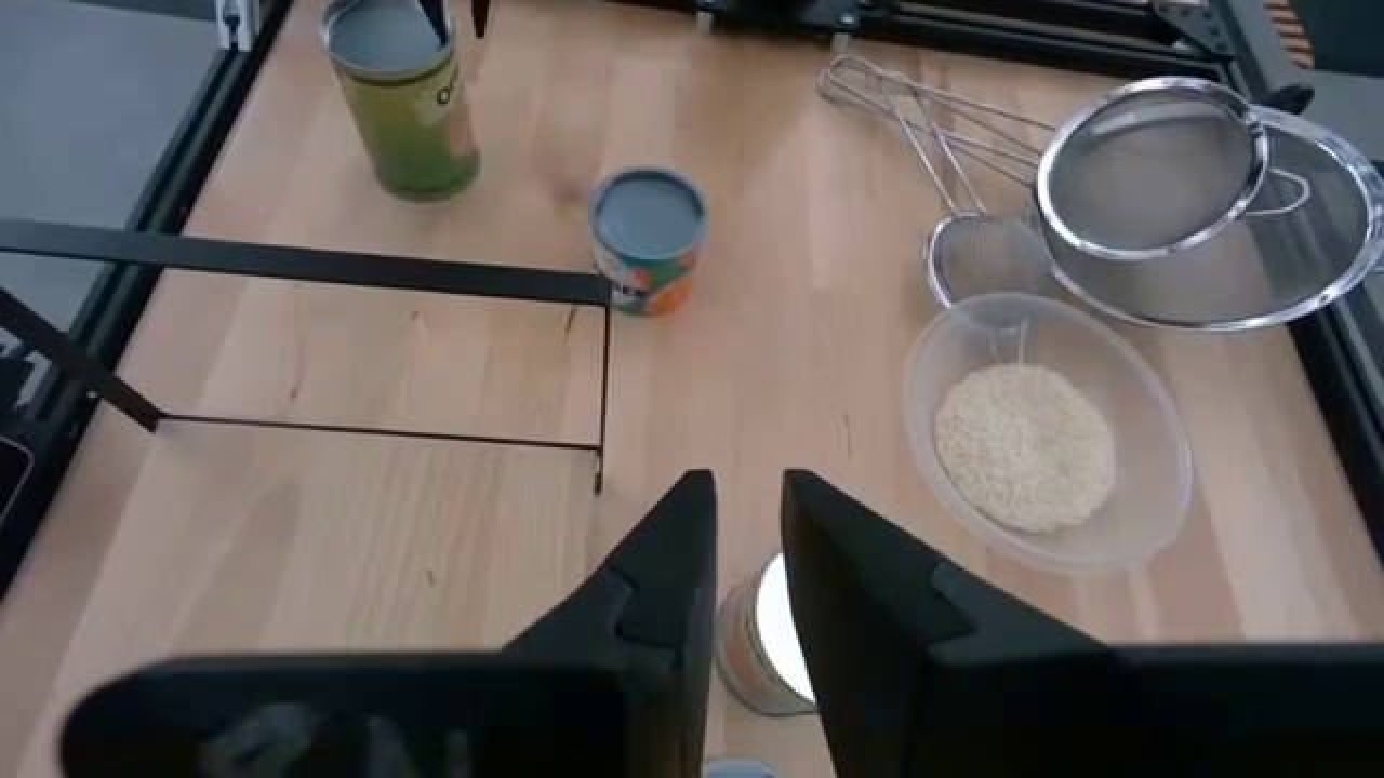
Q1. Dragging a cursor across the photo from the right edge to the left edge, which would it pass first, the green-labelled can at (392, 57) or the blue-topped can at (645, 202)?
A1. The blue-topped can

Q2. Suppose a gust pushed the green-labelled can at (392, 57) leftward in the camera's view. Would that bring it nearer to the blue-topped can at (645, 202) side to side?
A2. No

